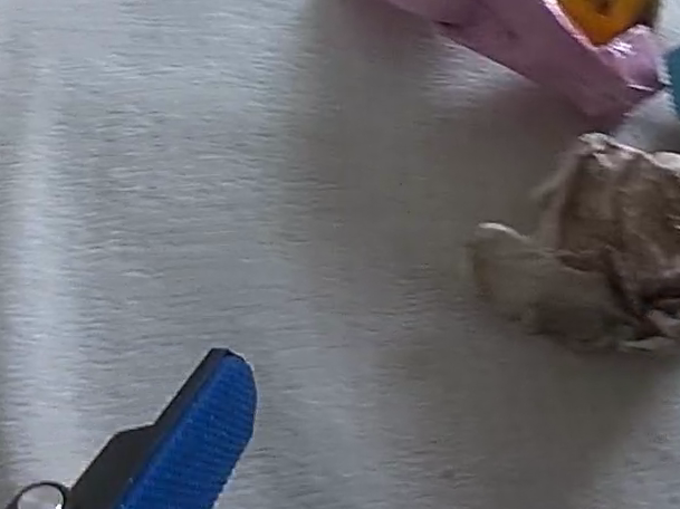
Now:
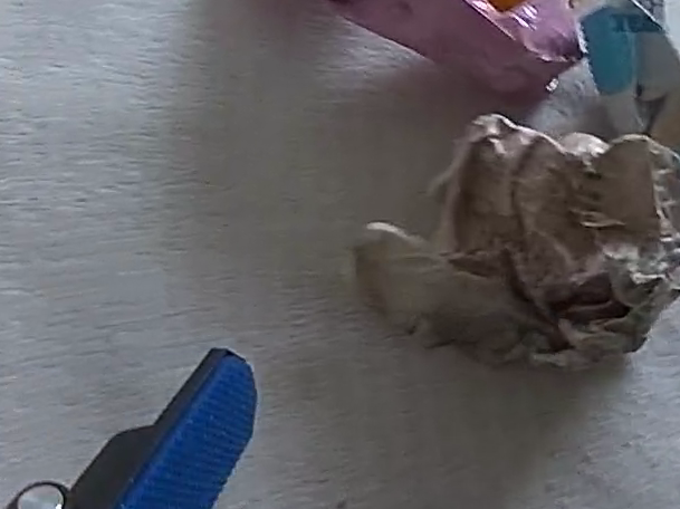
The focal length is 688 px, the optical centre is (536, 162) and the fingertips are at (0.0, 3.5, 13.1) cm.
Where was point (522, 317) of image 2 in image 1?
[612, 310]
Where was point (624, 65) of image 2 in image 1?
out of view
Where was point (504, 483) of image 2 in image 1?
[589, 457]
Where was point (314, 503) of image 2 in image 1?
[422, 473]
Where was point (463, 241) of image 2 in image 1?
[565, 241]
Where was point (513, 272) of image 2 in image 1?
[611, 268]
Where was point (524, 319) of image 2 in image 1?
[613, 312]
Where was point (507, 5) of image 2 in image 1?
[602, 39]
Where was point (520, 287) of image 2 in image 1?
[617, 281]
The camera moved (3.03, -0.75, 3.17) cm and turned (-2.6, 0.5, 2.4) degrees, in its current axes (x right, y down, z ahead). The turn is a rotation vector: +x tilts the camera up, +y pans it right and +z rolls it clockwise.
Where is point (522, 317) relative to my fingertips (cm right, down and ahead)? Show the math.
Same point in image 1: (612, 310)
Lens distortion: small
Corrected for the turn = (612, 310) rotated by (2.6, -0.5, -2.4) degrees = (611, 274)
Disparity in x = 611 − 522 = 89 px
Pixels from centre = 611 − 536 = 75 px
Depth = (focal length × move right − pixels from centre × move ahead) / disparity = (688 × 3.03 − 75 × 3.17) / 89 = (2084.64 − 237.75) / 89 = 1846.89 / 89 = 20.8 cm
Right of the camera = (x − centre x) × depth / focal length = (522 − 536) × 20.8 / 688 = -0.4 cm
Down from the camera = (y − centre y) × depth / focal length = (317 − 162) × 20.8 / 688 = 4.7 cm
Offset = (right, down, depth) − fingertips = (-0.4, 4.7, 20.8) − (0.0, 3.5, 13.1) = (-0.4, 1.2, 7.7) cm
If I closed now, would that point be between the fingertips? no
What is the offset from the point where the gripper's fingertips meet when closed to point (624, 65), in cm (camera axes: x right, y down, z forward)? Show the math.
Same point in image 1: out of view, so can't triangulate
Estimated depth ≈ 22.5 cm
Right of the camera = (x − centre x) × depth / focal length = (624 − 536) × 22.5 / 688 = 2.9 cm
Down from the camera = (y − centre y) × depth / focal length = (65 − 162) × 22.5 / 688 = -3.2 cm
Offset = (right, down, depth) − fingertips = (2.9, -3.2, 22.5) − (0.0, 3.5, 13.1) = (2.9, -6.7, 9.4) cm
If I closed now, would that point be between the fingertips? no
